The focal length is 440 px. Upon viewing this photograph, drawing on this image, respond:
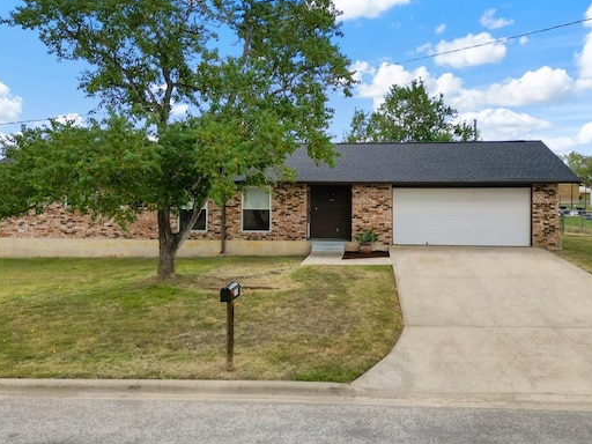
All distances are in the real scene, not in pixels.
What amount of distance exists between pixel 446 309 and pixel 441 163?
9131mm

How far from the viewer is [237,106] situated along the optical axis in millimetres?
9224

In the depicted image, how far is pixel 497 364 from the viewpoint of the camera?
18.4 ft

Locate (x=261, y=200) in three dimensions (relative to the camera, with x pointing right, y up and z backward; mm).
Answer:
(-1225, 784, -16016)

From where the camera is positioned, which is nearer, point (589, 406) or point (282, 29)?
point (589, 406)

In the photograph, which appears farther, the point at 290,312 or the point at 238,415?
the point at 290,312

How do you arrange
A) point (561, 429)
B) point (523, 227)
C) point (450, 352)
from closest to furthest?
point (561, 429) → point (450, 352) → point (523, 227)

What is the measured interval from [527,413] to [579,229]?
66.2ft

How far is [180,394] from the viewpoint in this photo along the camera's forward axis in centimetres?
489

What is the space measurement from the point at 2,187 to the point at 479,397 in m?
8.42

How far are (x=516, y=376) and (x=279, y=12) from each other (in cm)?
906

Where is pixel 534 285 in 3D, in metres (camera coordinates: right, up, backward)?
(5.27, -1.39, -9.67)

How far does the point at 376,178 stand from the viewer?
15290 mm

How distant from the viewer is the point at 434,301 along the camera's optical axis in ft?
28.6

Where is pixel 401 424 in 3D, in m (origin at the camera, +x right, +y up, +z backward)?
(0.98, -1.87, -4.14)

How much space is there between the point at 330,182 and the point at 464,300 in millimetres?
7455

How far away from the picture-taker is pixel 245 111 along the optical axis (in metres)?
9.18

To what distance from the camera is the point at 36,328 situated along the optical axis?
291 inches

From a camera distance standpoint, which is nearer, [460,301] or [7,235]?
[460,301]

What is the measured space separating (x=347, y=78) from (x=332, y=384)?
7.86 meters

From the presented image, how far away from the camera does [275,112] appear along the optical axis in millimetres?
9384

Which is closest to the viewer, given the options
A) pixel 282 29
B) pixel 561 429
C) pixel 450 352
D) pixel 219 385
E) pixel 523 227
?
pixel 561 429

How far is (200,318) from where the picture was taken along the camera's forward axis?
7757 mm
